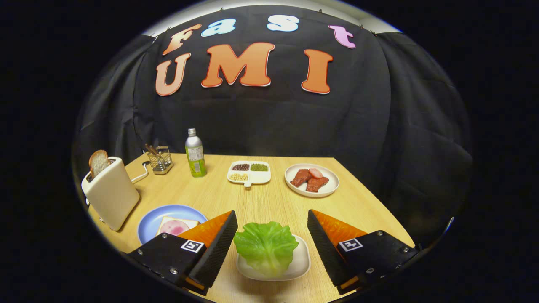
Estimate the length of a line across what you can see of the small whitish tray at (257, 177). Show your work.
Actual size ~ 16.0 cm
Edge pixels: (227, 173), (270, 173)
Size in the image = 270 - 227 = 43 px
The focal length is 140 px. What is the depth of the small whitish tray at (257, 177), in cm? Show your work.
Distance = focal length * actual size / size in the image = 140 * 16.0 / 43 = 52.1 cm
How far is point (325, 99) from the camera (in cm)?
62.2
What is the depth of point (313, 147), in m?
0.751
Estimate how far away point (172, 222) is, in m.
0.210
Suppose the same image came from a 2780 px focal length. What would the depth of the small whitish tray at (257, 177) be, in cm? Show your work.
Distance = focal length * actual size / size in the image = 2780 * 16.0 / 43 = 1034.4 cm
